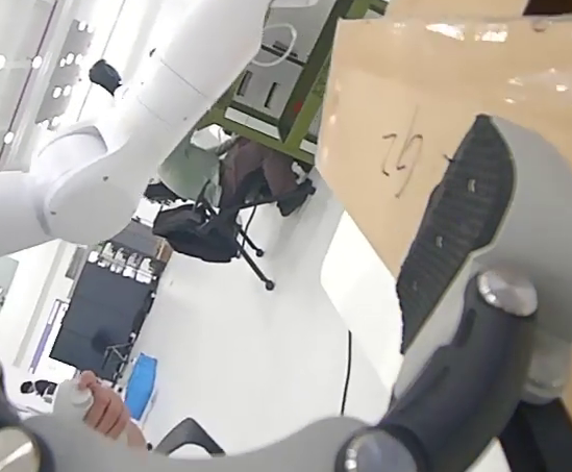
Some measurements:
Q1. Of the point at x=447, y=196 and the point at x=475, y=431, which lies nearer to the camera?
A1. The point at x=475, y=431

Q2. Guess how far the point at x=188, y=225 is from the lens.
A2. 2885 millimetres

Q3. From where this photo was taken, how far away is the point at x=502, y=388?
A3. 75 millimetres

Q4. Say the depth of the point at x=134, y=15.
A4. 6042 millimetres

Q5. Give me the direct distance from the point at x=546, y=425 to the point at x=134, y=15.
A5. 6961 millimetres

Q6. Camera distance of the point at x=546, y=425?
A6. 87 millimetres

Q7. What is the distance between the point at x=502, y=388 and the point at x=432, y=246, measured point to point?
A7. 30 millimetres

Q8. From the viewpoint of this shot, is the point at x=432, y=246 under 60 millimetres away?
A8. No

